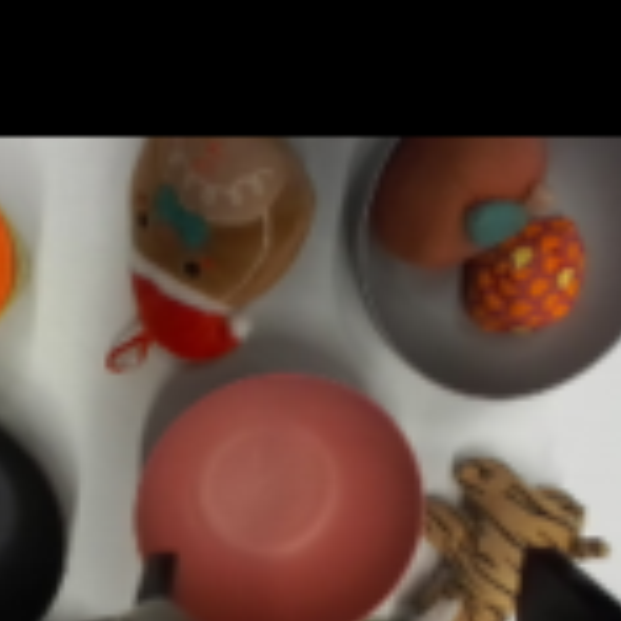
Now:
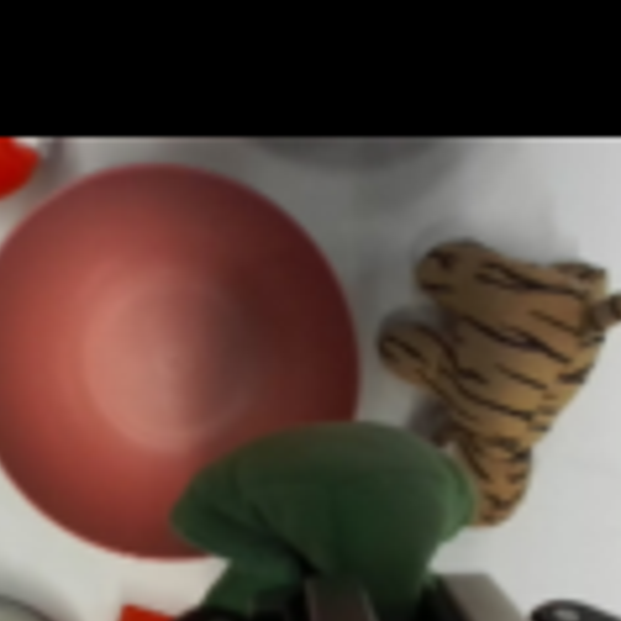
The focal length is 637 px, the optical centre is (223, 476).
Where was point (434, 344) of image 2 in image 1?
[460, 526]
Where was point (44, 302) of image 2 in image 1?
[196, 431]
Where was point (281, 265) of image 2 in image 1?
[375, 450]
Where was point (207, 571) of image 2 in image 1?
out of view
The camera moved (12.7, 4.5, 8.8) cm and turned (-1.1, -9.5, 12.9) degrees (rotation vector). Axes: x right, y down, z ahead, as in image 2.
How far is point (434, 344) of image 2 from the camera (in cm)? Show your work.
Same point in image 1: (460, 526)
Lens distortion: small
Without the rotation = (460, 526) rotated by (1.1, 9.5, -12.9) degrees = (593, 446)
Parallax in x = 593 − 434 = 159 px
Pixels from centre = 593 − 223 = 370 px
Depth = (focal length × move right − pixels from centre × move ahead) / parallax = (637 × 12.7 − 370 × 8.8) / 159 = (8089.9 − 3256) / 159 = 4833.9 / 159 = 30.4 cm
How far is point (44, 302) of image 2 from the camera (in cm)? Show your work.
Same point in image 1: (196, 431)
Lens distortion: small
Without the rotation = (196, 431) rotated by (1.1, 9.5, -12.9) degrees = (290, 414)
Parallax in x = 290 − 44 = 246 px
Pixels from centre = 290 − 223 = 67 px
Depth = (focal length × move right − pixels from centre × move ahead) / parallax = (637 × 12.7 − 67 × 8.8) / 246 = (8089.9 − 589.6) / 246 = 7500.3 / 246 = 30.5 cm
